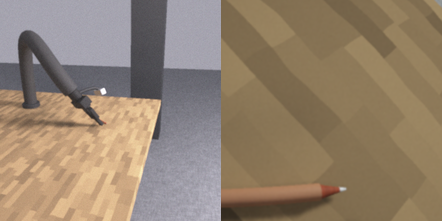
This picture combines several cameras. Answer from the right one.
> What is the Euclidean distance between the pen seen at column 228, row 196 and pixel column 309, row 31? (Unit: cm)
Around 10.8 cm
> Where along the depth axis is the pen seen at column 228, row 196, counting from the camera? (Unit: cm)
Around 9.8 cm
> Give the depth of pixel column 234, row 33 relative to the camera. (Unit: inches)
Around 5.3 in
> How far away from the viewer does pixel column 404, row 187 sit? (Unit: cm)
Around 13.6 cm
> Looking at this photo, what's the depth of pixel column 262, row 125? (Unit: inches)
Around 4.8 in
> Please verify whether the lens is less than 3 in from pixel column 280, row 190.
No
